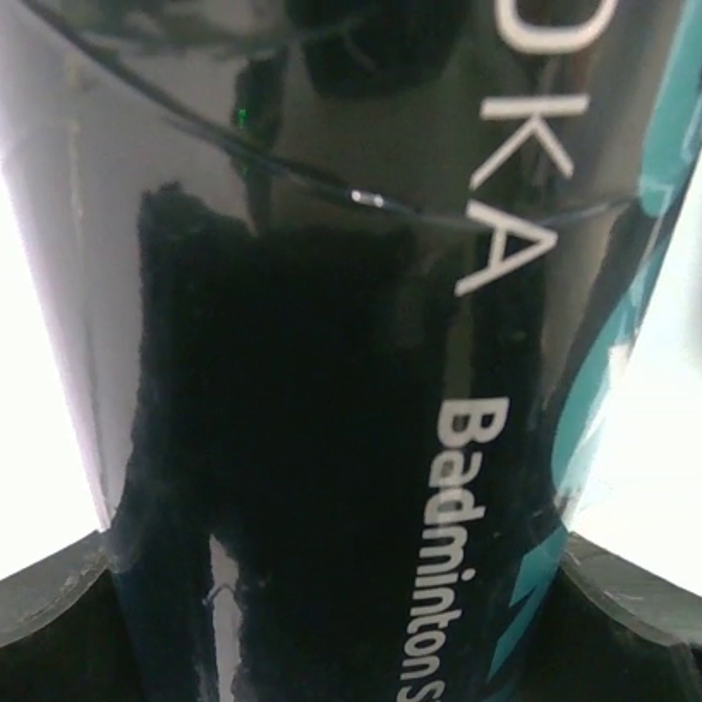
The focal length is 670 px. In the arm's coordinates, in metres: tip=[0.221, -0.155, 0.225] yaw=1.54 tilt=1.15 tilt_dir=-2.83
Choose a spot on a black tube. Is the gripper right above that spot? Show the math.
Black tube: at (349, 239)
Spot straight below the gripper: (607, 505)
Gap right in the image: about 0.062 m, ignoring height (the point only appears left of the landing spot because of the viewpoint)
Gap up in the image: about 0.016 m
Image right, in the arm's axes = (cos(yaw), sin(yaw)) = (cos(1.54), sin(1.54)) = (0.031, 1.000)
Image up, in the arm's axes = (-sin(yaw), cos(yaw)) = (-1.000, 0.031)
Move = gap right * image right + gap up * image up = 0.062 * (0.031, 1.000) + 0.016 * (-1.000, 0.031) = (-0.014, 0.062) m
Goal = tip + move = (0.221, -0.155) + (-0.014, 0.062) = (0.207, -0.093) m
Distance to move = sqrt((-0.014)^2 + 0.062^2) = 0.064 m
Lined up (within 0.02 m)? 0.064 >= 0.02, so no
